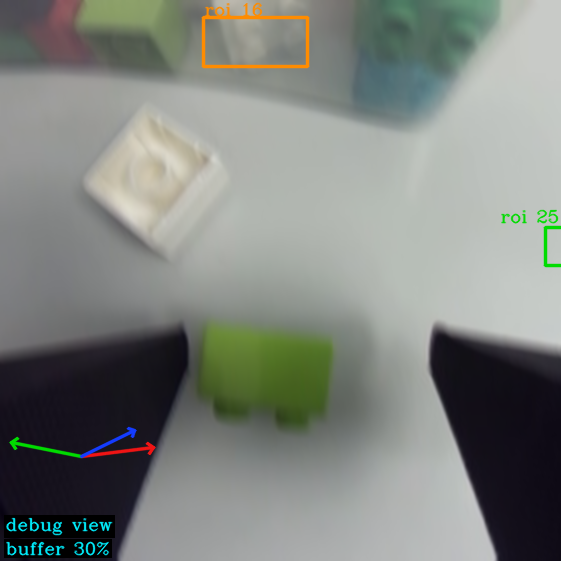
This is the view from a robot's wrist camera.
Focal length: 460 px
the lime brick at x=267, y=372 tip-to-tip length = 31 mm
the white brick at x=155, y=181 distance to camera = 131 mm
